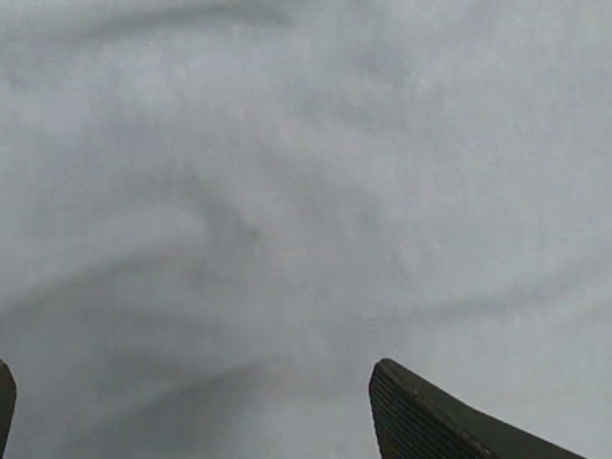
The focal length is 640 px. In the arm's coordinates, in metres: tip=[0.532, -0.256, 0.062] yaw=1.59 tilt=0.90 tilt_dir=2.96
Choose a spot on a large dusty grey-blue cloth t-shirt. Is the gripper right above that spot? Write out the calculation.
Large dusty grey-blue cloth t-shirt: pixel (190, 155)
Where the gripper would land: (164, 360)
Error right in the image: about 0.007 m
Error up in the image: about 0.058 m
Image right, in the arm's axes = (cos(yaw), sin(yaw)) = (cos(1.59), sin(1.59)) = (-0.019, 1.000)
Image up, in the arm's axes = (-sin(yaw), cos(yaw)) = (-1.000, -0.019)
Move = error right * image right + error up * image up = 0.007 * (-0.019, 1.000) + 0.058 * (-1.000, -0.019) = (-0.058, 0.006) m
Target = tip + move = (0.532, -0.256) + (-0.058, 0.006) = (0.474, -0.250) m
Distance to move = sqrt((-0.058)^2 + 0.006^2) = 0.058 m
Lined up (within 0.02 m)? 0.058 >= 0.02, so no
